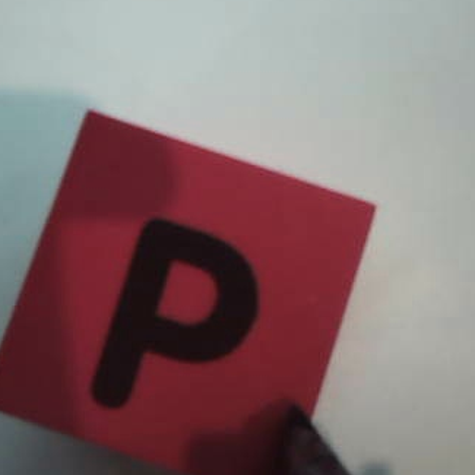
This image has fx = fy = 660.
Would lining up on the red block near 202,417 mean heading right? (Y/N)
Y

